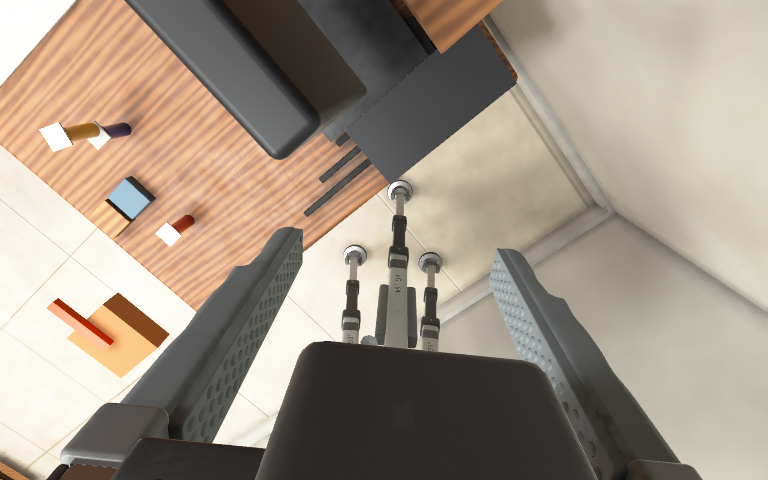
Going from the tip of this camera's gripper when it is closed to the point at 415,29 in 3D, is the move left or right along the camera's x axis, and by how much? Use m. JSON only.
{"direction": "right", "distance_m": 0.045}

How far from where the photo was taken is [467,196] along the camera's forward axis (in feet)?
4.969

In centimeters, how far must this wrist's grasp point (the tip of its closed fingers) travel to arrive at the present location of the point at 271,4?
28.1

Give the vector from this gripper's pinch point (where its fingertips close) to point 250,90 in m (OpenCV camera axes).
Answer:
(-0.082, -0.092, 0.056)

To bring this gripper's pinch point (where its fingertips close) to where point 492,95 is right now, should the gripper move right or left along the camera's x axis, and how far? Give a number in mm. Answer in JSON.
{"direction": "right", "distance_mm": 168}

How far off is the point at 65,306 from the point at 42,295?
130.5 centimetres

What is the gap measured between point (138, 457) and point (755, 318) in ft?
3.762

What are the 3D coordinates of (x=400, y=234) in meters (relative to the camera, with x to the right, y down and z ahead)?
(0.049, -0.016, 1.160)

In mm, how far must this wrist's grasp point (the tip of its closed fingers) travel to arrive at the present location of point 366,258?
1457

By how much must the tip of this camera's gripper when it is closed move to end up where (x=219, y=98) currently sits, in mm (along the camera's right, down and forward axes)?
(-101, -89, 60)

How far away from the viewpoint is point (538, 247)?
5.051ft

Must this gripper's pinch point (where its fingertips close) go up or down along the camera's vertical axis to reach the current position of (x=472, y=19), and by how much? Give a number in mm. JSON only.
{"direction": "up", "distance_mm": 198}

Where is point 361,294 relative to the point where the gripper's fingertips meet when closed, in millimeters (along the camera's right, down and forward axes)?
(-103, 230, 1540)

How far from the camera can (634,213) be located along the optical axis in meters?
1.221

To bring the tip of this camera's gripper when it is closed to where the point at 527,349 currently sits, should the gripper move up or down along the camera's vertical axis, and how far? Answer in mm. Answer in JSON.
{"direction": "down", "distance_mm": 26}

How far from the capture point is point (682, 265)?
106.0 centimetres

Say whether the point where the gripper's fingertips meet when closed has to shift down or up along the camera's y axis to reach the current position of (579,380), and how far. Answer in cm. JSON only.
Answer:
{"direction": "down", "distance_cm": 2.7}

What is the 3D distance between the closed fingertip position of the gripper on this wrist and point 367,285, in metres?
1.534

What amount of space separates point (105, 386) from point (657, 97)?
8.147 feet

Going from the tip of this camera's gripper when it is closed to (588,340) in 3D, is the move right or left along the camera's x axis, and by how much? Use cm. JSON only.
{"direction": "right", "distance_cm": 5.1}
